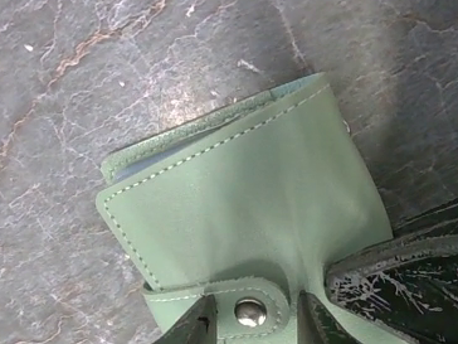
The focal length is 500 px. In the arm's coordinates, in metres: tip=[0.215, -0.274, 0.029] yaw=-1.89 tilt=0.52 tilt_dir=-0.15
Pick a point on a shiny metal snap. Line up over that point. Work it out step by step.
Shiny metal snap: at (251, 313)
Spot straight below the gripper: (256, 309)
Error right in the image ≈ -0.001 m
Error up in the image ≈ -0.001 m
Image right, in the arm's axes = (cos(yaw), sin(yaw)) = (cos(-1.89), sin(-1.89)) = (-0.314, -0.949)
Image up, in the arm's axes = (-sin(yaw), cos(yaw)) = (0.949, -0.314)
Move = error right × image right + error up × image up = -0.001 × (-0.314, -0.949) + (-0.001) × (0.949, -0.314) = (-0.001, 0.001) m
Target = tip + move = (0.215, -0.274) + (-0.001, 0.001) = (0.214, -0.273) m
Length of the move = √((-0.001)² + 0.001²) = 0.001 m
Already lined up (within 0.02 m)? 0.001 < 0.02, so yes
